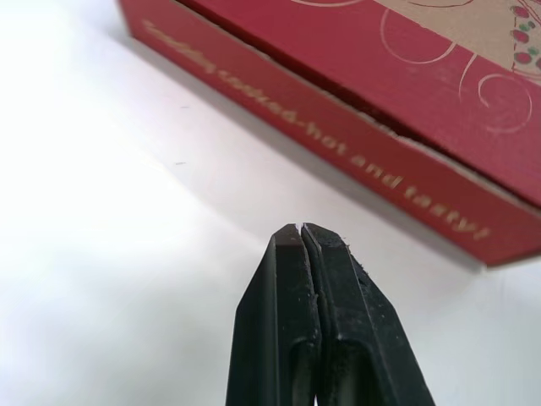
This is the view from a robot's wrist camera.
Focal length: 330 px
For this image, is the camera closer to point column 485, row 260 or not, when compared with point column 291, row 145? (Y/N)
Y
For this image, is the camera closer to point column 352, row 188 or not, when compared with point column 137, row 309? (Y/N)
N
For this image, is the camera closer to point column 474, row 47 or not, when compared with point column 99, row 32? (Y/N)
Y
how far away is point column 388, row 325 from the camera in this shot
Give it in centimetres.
6.1 cm
